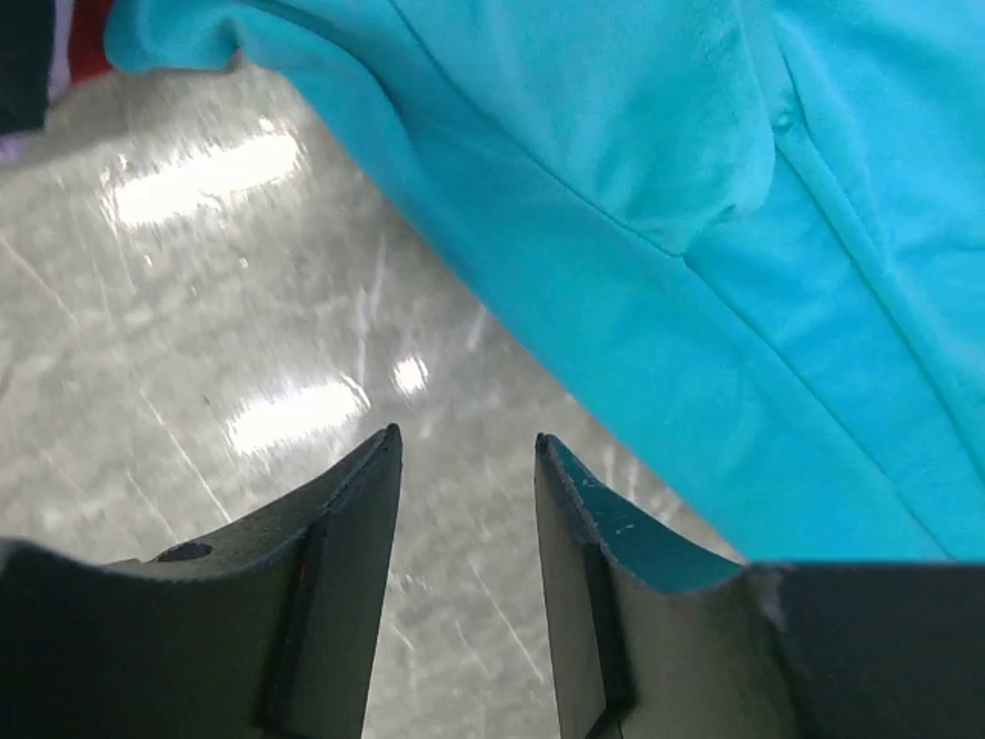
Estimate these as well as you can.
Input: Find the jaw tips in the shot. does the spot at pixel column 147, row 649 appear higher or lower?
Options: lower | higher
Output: lower
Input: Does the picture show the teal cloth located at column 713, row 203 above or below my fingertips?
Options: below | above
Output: above
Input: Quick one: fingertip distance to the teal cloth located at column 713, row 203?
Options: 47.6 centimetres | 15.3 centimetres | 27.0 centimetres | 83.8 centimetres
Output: 15.3 centimetres
